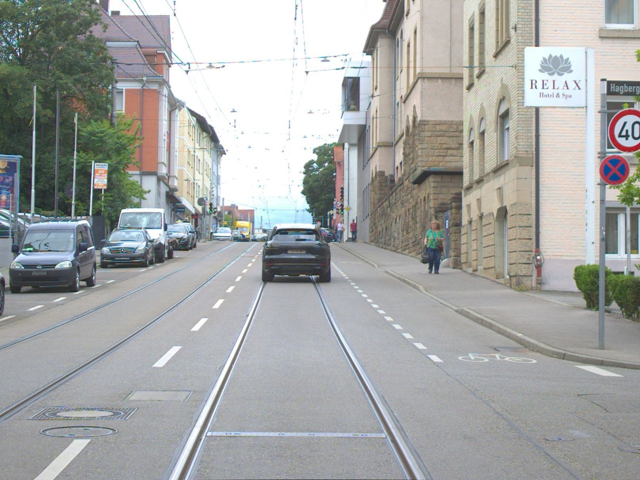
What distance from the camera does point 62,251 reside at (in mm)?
33456

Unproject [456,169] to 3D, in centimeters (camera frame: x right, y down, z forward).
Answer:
(544, -279, 5488)

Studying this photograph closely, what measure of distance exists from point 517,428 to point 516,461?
1611 mm

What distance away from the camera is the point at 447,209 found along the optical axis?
53.1m

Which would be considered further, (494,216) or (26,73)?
(26,73)

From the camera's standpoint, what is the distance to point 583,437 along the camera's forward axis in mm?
10148

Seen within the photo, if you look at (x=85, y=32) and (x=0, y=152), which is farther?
(x=85, y=32)

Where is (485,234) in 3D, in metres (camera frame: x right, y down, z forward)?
(5.12, -0.17, 42.45)

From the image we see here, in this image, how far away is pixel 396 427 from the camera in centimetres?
1083

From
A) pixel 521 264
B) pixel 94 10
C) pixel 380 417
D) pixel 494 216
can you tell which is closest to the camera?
pixel 380 417

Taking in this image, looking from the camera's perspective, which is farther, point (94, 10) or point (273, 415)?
point (94, 10)

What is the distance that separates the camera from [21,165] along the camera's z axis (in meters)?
68.3

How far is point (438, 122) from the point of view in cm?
6054

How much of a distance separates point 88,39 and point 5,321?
50.6 metres

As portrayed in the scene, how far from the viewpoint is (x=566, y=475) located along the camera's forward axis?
8.53 metres

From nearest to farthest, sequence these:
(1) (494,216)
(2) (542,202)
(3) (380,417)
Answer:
(3) (380,417) → (2) (542,202) → (1) (494,216)

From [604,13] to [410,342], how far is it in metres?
17.6

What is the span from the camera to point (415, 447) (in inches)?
380

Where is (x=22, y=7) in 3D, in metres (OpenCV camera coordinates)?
(-15.16, -11.76, 69.70)

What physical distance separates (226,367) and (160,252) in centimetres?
3635

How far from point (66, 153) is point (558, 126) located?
39938 mm

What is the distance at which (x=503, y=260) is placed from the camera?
1524 inches

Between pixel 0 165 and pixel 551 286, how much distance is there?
131 feet
